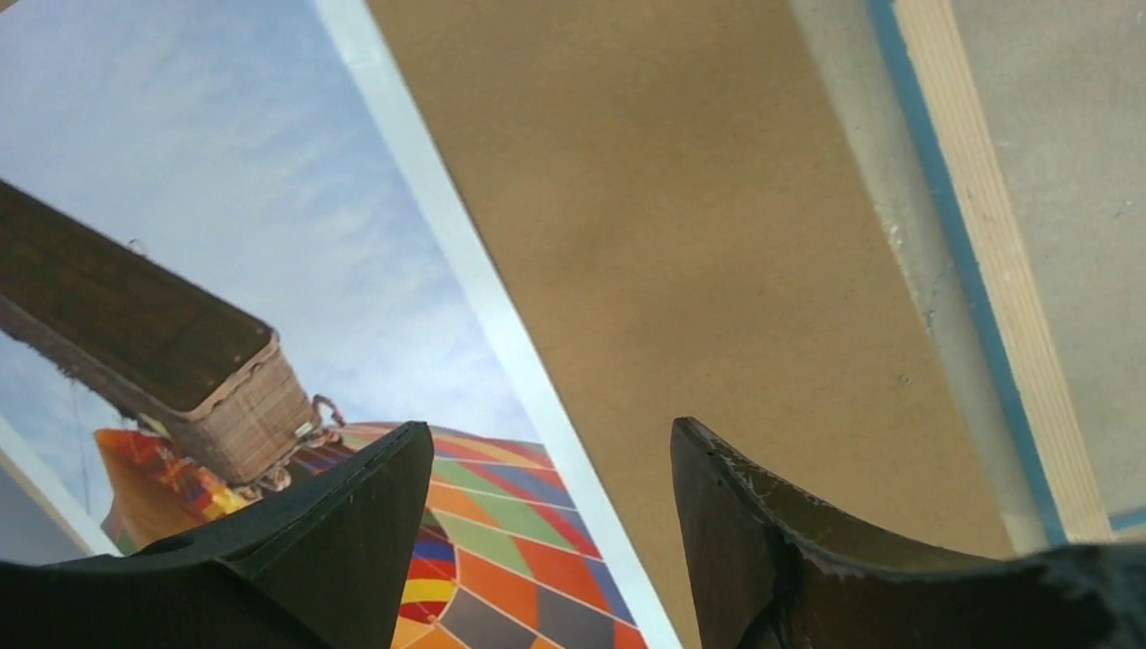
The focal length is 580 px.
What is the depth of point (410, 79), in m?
0.205
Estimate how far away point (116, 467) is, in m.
0.301
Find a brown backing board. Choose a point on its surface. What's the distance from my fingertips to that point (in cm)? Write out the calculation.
Where the fingertips would meet: at (551, 428), depth ≈ 14.8 cm
Brown backing board: at (634, 127), depth ≈ 20.3 cm
Forward = object depth − fingertip depth = 20.3 − 14.8 = 5.5 cm
Right of the fingertips ≈ 2.6 cm
Down from the fingertips ≈ -9.6 cm
Straight-line distance = √(forward² + right² + down²) = √(5.5² + 2.6² + (-9.6)²) = 11.4 cm
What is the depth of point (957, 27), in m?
0.181
